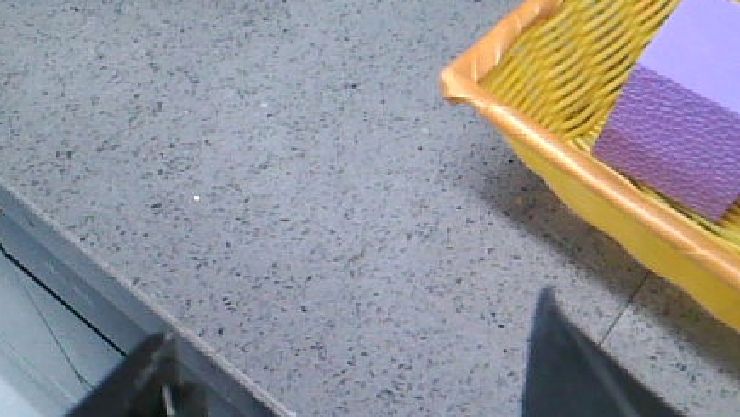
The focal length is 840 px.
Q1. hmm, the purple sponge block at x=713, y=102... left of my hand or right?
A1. right

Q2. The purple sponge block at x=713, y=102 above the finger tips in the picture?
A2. yes

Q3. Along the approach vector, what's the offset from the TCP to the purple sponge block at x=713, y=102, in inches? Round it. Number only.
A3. 8

